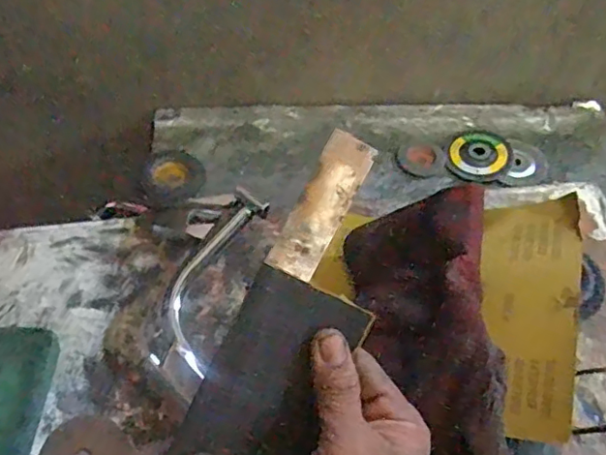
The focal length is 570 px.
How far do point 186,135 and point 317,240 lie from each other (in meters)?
0.526

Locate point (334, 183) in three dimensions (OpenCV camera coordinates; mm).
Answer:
(16, -22, 291)

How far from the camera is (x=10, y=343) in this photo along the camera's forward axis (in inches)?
21.48

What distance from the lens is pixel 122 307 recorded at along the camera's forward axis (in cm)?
61.2

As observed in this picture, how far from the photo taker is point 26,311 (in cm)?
60.9

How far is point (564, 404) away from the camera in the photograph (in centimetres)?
45.4

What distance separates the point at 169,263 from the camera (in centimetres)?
63.4

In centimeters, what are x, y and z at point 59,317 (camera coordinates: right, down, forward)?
(-25.8, 9.5, 60.5)

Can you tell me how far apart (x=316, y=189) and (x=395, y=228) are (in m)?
0.304

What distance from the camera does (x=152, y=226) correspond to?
26.18 inches

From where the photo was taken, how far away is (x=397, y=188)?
0.745 meters

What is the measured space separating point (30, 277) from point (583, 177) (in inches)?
27.23

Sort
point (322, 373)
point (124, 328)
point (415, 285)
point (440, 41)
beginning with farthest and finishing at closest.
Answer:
1. point (440, 41)
2. point (124, 328)
3. point (415, 285)
4. point (322, 373)

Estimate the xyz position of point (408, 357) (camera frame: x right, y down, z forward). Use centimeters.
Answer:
(8.9, 11.0, 48.2)

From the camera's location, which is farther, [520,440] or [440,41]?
[440,41]

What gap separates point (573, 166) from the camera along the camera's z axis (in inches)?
30.08

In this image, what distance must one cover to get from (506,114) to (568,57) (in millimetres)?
107

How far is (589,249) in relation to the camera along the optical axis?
0.654 meters

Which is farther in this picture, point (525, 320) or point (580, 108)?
point (580, 108)

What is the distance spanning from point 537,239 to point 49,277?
0.515 m

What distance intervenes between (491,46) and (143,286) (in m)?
0.535

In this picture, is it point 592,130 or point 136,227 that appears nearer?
point 136,227

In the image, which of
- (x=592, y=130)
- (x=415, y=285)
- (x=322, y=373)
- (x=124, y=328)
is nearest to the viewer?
(x=322, y=373)
